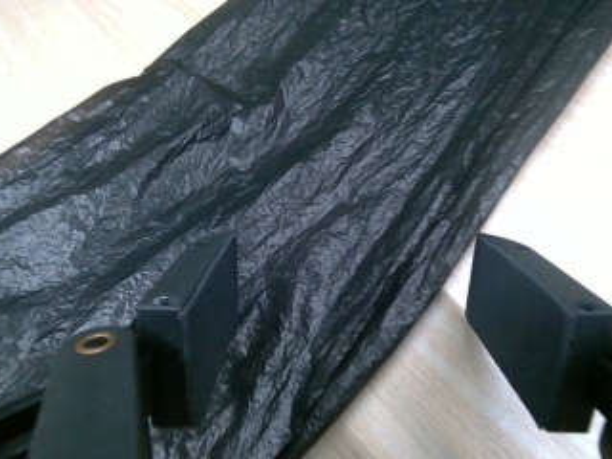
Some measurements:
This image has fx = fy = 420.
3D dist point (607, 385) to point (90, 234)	13 centimeters
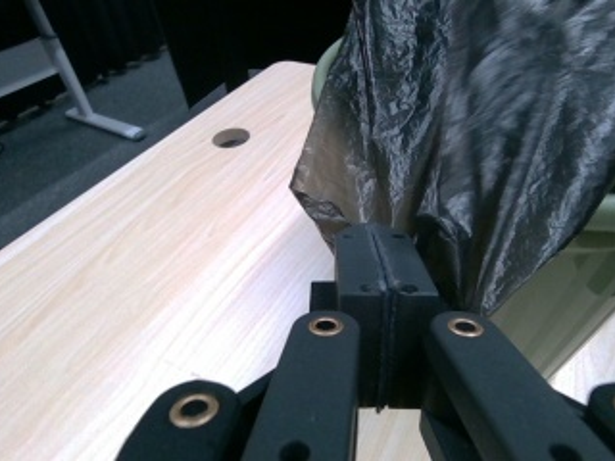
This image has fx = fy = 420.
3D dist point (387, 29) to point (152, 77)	249 centimeters
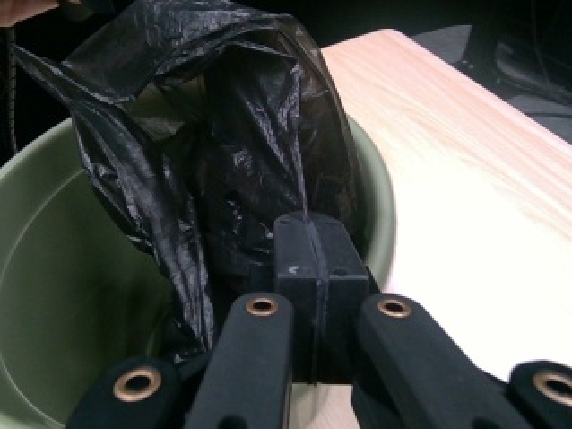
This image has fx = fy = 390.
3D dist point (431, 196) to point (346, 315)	38 centimeters
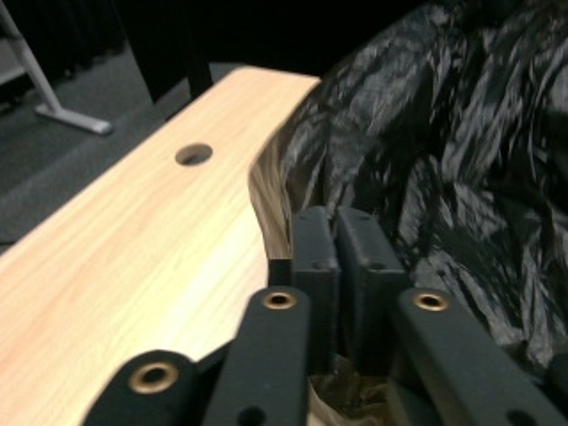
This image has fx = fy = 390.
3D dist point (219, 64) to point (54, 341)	165 centimeters
